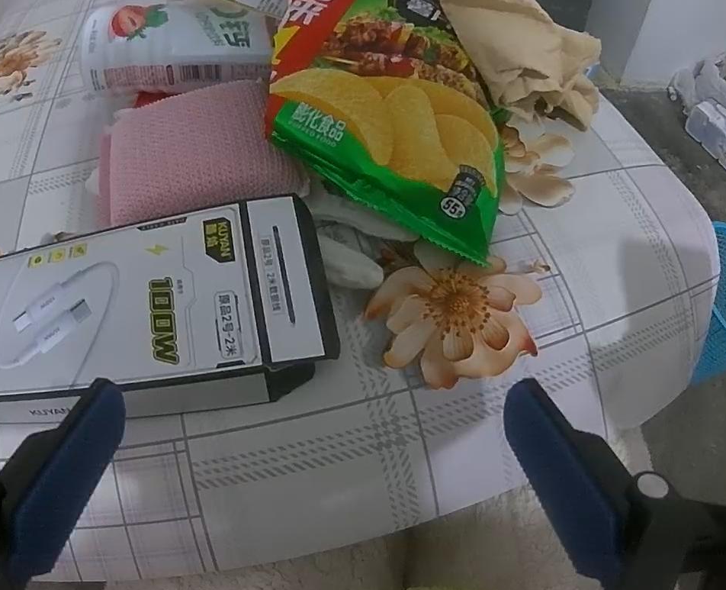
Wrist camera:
> Can you tell how far pixel [488, 253] is from the camera? (in centimetres) Number only.
23.1
> For the log: distance between pixel [511, 480] and pixel [356, 178]? (in centimetres) Number only.
15.3
> Give an estimate of the distance between pixel [340, 399] and pixel [488, 253]. (in centimetres) Number only.
10.3
